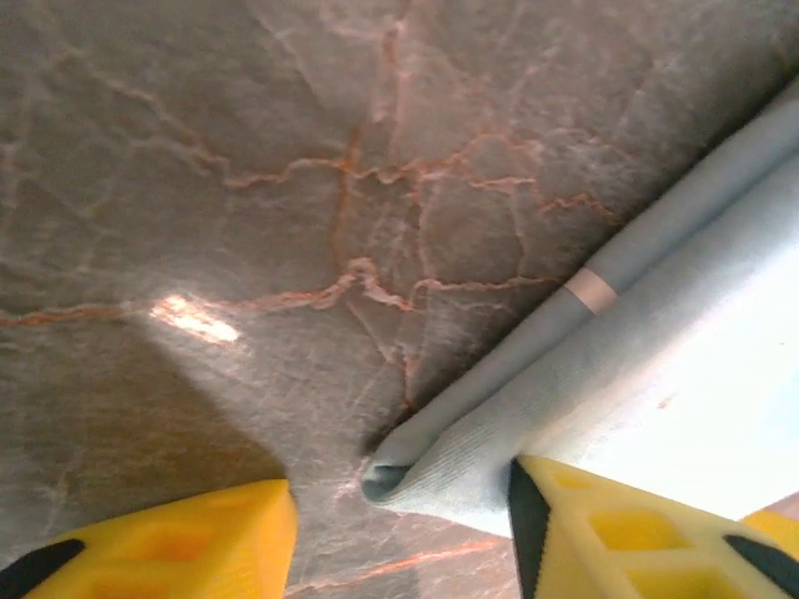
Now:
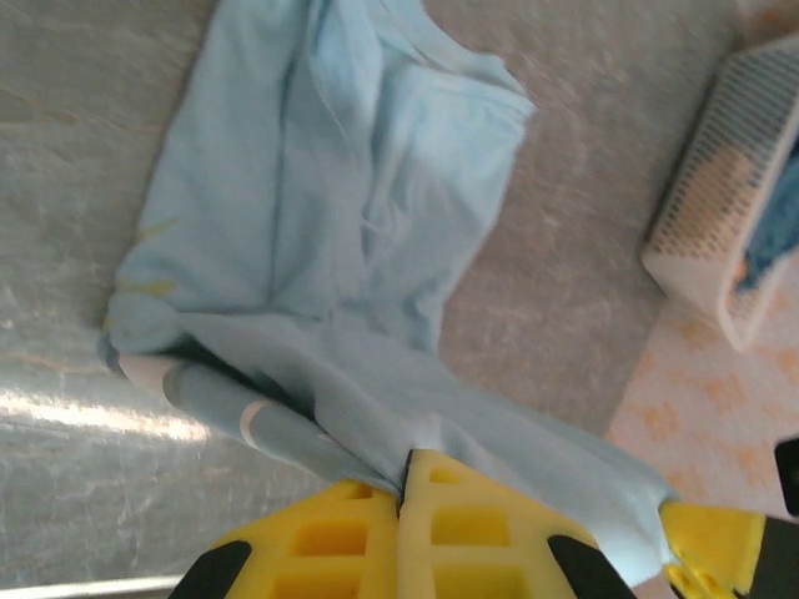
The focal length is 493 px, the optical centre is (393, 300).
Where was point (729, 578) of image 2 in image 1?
out of view
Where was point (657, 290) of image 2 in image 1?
out of view
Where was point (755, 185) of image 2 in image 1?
out of view
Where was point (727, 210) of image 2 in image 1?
out of view
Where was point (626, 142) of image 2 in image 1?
out of view
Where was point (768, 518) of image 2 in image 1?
out of view
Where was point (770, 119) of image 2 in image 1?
out of view
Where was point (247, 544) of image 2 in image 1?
on the gripper
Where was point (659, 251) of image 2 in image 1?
out of view
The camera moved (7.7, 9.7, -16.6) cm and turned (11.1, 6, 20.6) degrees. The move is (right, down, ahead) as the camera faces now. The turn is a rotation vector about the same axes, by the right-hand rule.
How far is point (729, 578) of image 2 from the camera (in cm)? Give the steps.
In image 1: out of view, so can't triangulate
Depth by eye ≈ 19.4 cm
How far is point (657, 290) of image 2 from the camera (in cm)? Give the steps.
In image 1: out of view, so can't triangulate
Depth by eye ≈ 65.9 cm
